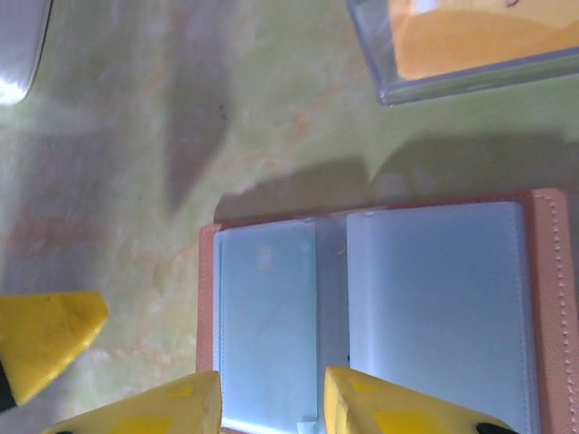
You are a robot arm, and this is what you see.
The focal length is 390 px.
> Am I, at my fingertips, closer than 6 centimetres to the pale blue sleeves at (268, 317)? (Y/N)
N
> The holder at (391, 306) sideways from the fingers: how far? (Unit: centimetres) Use a full sentence.
The horizontal offset in the image from the tool tip to the holder at (391, 306) is 4.6 centimetres right.
